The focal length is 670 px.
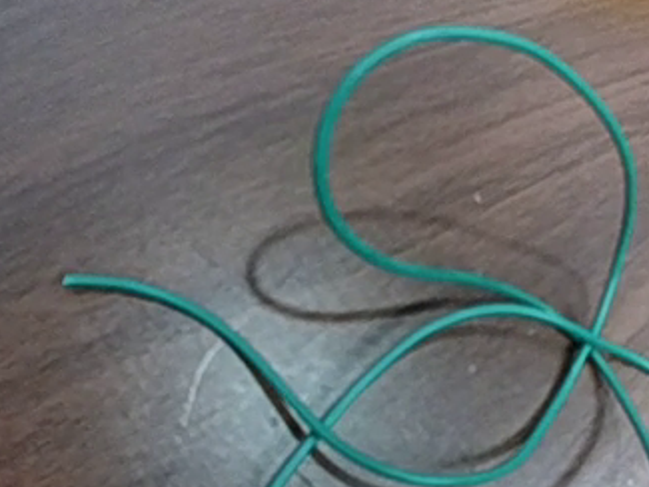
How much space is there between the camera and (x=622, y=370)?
0.121 metres

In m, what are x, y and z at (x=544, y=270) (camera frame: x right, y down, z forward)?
(0.042, 0.005, 0.125)

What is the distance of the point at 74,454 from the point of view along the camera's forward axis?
0.095m

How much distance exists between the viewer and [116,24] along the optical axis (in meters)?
0.125

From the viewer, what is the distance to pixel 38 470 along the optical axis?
0.306ft

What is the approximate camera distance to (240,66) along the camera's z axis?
0.127m

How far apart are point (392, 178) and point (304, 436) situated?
50 millimetres

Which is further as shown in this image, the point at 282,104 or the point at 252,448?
the point at 282,104

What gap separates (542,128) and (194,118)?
0.237ft

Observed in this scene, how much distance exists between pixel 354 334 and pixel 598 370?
0.160ft

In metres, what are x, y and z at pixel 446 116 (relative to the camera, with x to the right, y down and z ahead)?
(0.024, -0.026, 0.134)

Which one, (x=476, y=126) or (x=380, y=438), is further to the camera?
(x=476, y=126)

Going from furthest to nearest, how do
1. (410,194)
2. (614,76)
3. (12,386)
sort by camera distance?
(614,76) > (410,194) > (12,386)

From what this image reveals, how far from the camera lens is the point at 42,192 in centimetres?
11.0

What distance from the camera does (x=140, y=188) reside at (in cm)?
11.4

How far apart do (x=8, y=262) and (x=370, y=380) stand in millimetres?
64

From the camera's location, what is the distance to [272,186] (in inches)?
4.69

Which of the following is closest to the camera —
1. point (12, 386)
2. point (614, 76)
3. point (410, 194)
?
point (12, 386)

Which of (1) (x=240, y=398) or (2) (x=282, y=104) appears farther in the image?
(2) (x=282, y=104)

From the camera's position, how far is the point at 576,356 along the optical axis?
11.8cm

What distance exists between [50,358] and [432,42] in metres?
0.098

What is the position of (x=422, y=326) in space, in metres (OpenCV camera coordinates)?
(0.017, 0.014, 0.115)
